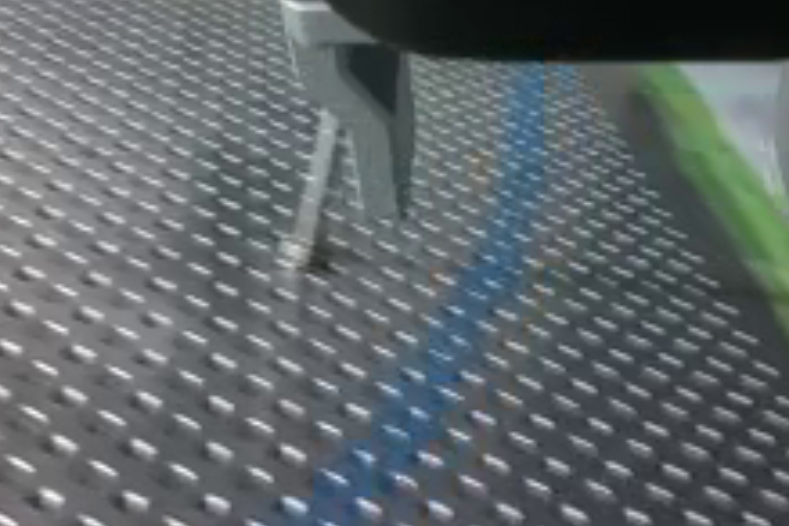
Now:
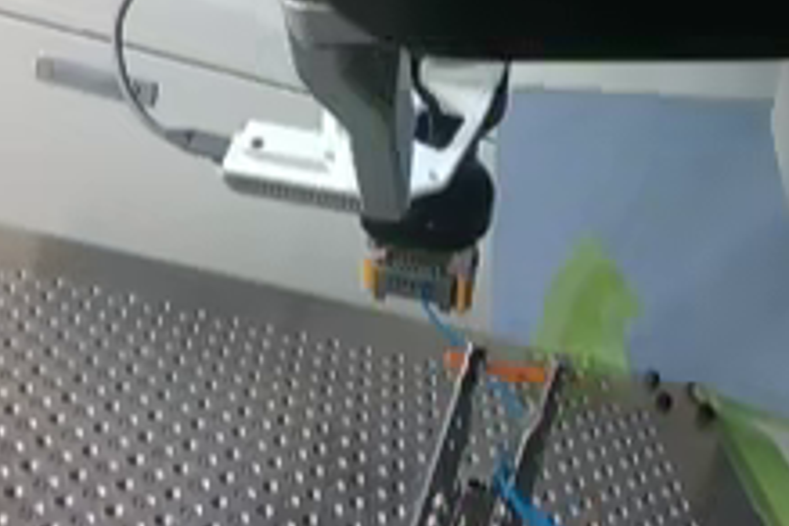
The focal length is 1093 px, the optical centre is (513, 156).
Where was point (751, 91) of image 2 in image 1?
out of view
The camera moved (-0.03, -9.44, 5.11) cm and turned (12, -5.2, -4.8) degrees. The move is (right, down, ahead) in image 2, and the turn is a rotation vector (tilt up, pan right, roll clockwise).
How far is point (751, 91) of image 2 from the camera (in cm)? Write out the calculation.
In image 1: out of view, so can't triangulate
Depth by eye ≈ 127.1 cm
